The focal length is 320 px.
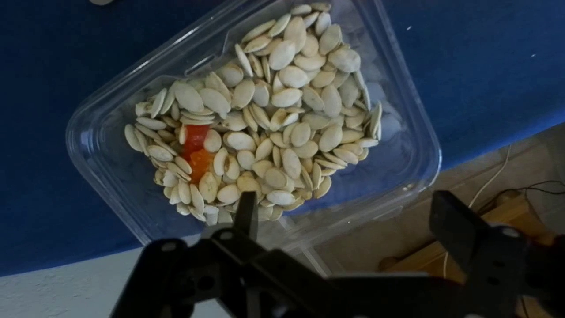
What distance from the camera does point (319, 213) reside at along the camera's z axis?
23.6 cm

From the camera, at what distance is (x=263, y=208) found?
234 mm

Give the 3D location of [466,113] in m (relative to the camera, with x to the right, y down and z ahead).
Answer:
(0.133, -0.035, 0.238)

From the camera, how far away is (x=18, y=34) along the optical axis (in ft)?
0.731

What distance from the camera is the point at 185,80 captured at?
18.1 centimetres

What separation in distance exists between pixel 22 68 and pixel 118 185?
0.125 meters

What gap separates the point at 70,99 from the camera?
0.240 m

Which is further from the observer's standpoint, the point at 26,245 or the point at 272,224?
the point at 26,245

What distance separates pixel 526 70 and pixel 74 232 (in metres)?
0.382

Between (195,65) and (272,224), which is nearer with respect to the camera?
(195,65)

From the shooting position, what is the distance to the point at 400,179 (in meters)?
0.196

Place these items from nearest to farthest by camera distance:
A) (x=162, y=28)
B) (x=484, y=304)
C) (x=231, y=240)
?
(x=484, y=304) → (x=231, y=240) → (x=162, y=28)

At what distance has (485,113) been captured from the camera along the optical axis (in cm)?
23.7

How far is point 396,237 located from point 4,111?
1445 mm

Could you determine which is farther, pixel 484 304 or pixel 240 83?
pixel 240 83

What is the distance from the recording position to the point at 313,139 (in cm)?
21.2

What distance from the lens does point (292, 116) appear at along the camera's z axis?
0.661 feet

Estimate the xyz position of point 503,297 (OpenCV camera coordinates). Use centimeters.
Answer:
(5.2, 3.3, 7.7)

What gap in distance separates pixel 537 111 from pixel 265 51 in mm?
204

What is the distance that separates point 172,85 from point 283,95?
6.4 cm

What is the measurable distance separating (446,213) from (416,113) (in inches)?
2.18

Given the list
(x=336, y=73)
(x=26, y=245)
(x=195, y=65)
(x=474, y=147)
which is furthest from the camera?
(x=26, y=245)

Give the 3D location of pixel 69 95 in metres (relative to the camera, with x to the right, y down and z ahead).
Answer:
(-0.159, -0.048, 0.239)
